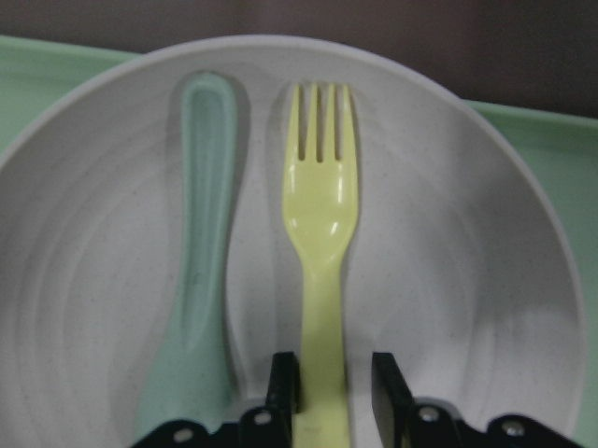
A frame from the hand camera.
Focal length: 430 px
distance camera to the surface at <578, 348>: 13.6 centimetres.
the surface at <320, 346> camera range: 15.2 centimetres.
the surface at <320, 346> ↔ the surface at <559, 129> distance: 11.4 centimetres.
